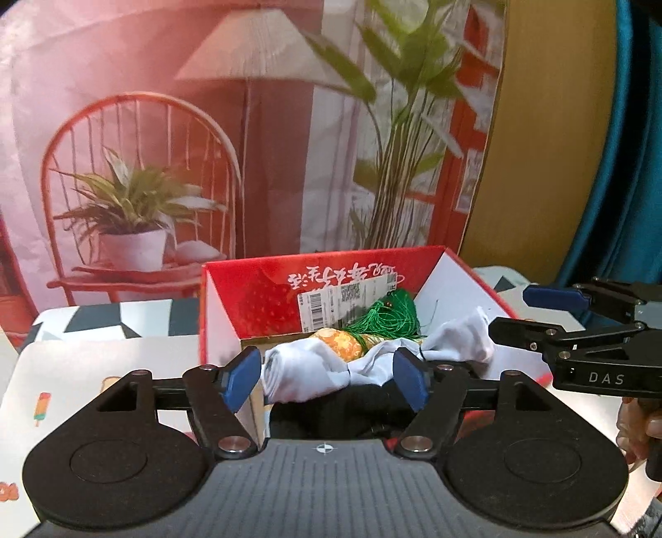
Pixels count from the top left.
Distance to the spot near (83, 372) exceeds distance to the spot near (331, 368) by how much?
around 67 mm
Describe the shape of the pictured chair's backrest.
The chair's backrest is a rounded arch with thin vertical spindles.
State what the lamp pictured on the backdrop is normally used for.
A lamp is normally used to light up a room.
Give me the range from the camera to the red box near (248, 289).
around 354 mm
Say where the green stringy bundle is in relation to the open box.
The green stringy bundle is inside the open box, near its back wall.
